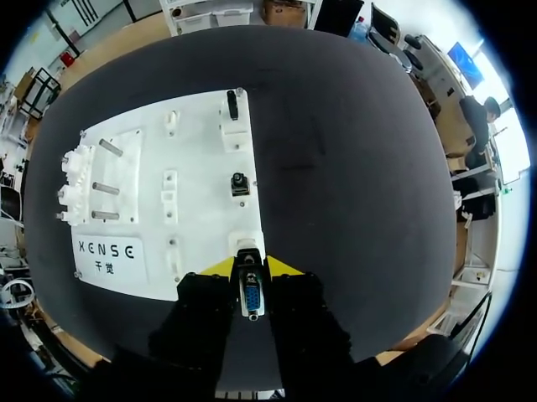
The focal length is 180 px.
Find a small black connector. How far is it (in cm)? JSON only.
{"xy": [241, 182], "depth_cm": 16.1}
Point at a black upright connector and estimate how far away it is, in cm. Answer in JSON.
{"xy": [232, 105], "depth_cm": 14.9}
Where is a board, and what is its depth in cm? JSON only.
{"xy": [201, 167], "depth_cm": 18.2}
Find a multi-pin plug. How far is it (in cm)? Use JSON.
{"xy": [252, 295], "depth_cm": 10.3}
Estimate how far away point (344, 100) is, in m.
0.220
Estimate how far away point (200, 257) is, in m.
0.168
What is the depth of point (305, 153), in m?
0.201
